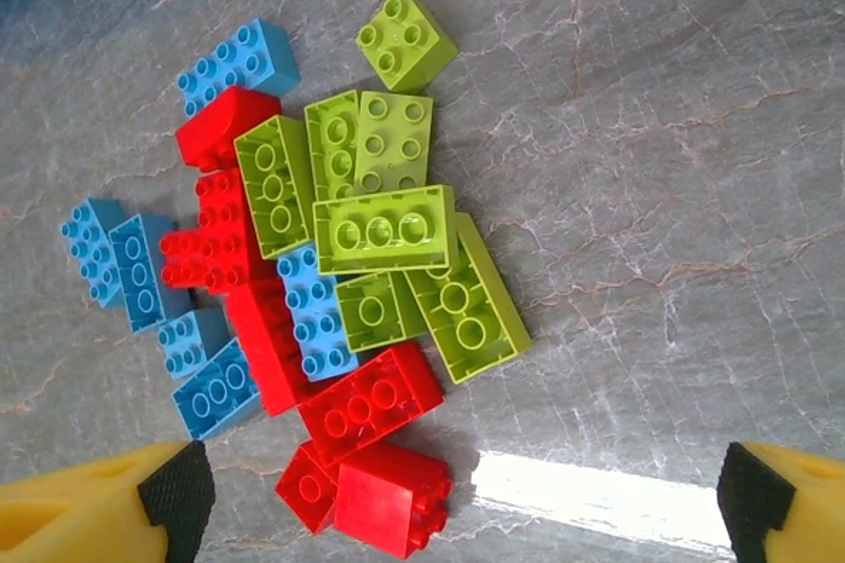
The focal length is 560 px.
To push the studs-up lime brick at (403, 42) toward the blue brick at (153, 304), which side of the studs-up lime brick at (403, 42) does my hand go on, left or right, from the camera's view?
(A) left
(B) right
(B) right
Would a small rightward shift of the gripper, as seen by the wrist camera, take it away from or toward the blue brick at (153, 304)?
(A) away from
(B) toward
(A) away from
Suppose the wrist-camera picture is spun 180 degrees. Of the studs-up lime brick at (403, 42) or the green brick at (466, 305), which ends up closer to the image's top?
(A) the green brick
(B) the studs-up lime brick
(A) the green brick
